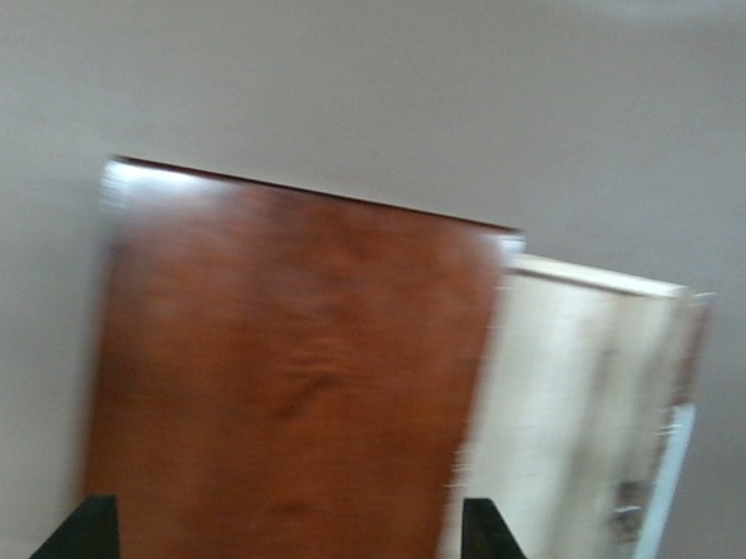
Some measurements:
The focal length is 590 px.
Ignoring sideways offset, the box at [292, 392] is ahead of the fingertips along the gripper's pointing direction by 0.215 metres.
